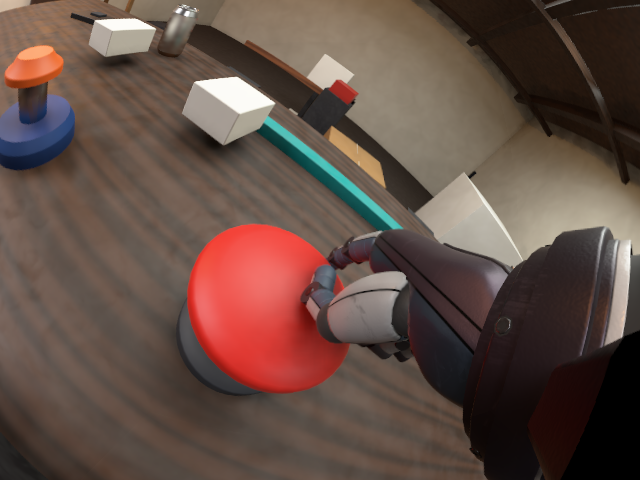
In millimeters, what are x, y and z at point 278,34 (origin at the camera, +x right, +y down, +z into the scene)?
(-763, -3777, 3526)

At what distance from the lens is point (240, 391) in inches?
5.87

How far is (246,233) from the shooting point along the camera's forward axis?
5.54 inches

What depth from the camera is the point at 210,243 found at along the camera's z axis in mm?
129

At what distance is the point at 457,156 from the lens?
4.049 metres

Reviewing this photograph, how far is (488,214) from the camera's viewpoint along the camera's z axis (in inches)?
65.66

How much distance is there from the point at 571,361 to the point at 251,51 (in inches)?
204.65

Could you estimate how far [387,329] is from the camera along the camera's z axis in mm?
74

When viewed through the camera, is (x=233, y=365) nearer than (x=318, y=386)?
Yes

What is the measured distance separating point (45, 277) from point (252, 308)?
175mm

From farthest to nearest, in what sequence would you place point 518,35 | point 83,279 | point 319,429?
point 518,35 > point 319,429 > point 83,279

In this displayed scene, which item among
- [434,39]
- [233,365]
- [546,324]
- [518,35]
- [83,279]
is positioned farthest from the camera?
[434,39]

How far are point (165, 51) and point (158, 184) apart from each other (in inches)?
16.03

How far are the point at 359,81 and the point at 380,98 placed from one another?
18.80 inches

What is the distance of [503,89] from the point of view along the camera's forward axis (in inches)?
119.57

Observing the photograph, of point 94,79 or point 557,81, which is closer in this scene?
point 94,79

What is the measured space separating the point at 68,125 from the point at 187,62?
1.249 ft

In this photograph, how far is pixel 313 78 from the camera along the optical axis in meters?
2.279

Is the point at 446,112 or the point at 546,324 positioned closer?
the point at 546,324

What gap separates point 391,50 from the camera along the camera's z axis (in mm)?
3300

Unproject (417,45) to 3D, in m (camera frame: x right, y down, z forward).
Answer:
(1.627, -3.245, 3.118)

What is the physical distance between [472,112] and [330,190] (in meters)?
4.606

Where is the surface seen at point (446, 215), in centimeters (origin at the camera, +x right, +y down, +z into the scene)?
(110.8, -21.5, 201.8)
